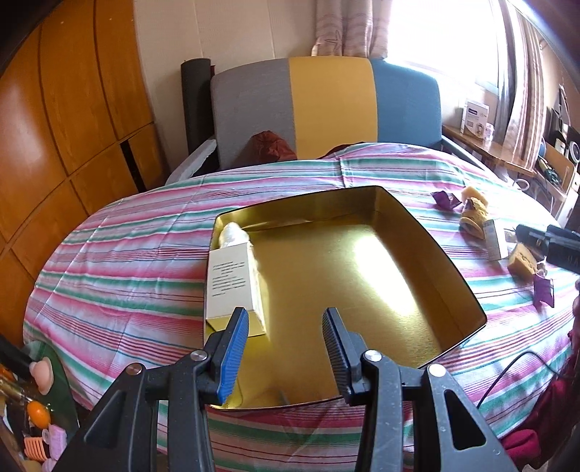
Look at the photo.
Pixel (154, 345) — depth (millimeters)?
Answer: Pixel (154, 345) sits about 232 mm away.
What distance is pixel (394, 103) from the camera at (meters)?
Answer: Pixel (394, 103) sits about 0.754 m away.
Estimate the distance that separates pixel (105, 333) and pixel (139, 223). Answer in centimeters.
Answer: Somewhere around 29.4 cm.
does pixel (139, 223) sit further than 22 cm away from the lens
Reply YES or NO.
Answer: YES
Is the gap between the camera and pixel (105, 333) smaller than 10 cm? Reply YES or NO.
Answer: NO
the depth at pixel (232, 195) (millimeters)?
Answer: Pixel (232, 195) sits about 465 mm away.
